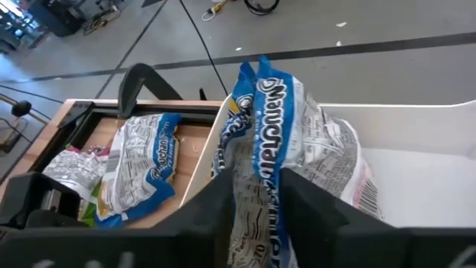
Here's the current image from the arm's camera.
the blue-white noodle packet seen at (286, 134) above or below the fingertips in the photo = above
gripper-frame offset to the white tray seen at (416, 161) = 13.1 cm right, 2.9 cm down, 7.3 cm forward
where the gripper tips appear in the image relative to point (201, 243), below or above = above
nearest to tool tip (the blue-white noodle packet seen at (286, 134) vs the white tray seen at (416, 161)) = the blue-white noodle packet
